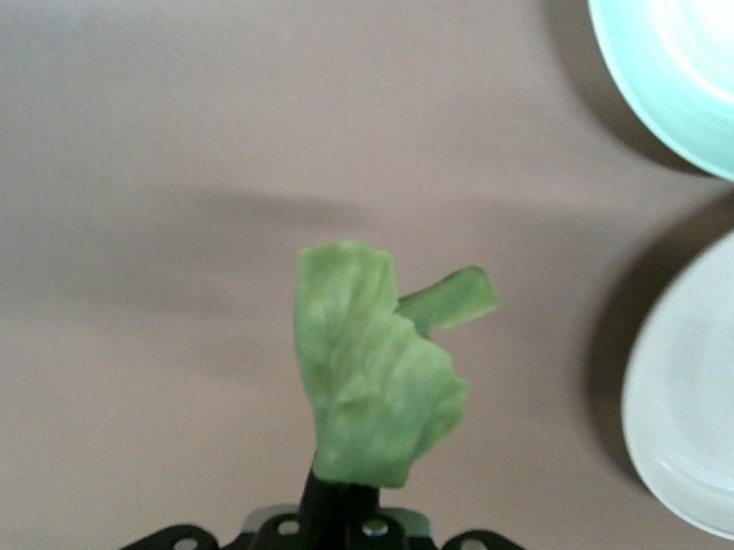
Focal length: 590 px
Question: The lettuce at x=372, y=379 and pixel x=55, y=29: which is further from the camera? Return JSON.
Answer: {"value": "pixel x=55, y=29"}

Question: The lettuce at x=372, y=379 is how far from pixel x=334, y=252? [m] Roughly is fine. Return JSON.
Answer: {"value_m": 0.03}

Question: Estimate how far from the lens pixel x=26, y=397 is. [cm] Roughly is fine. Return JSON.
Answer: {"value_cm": 33}

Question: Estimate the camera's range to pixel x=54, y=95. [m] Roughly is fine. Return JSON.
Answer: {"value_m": 0.27}

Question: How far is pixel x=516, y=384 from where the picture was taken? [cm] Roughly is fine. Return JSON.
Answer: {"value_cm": 31}

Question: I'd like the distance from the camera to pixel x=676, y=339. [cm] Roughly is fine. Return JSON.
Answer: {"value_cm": 28}

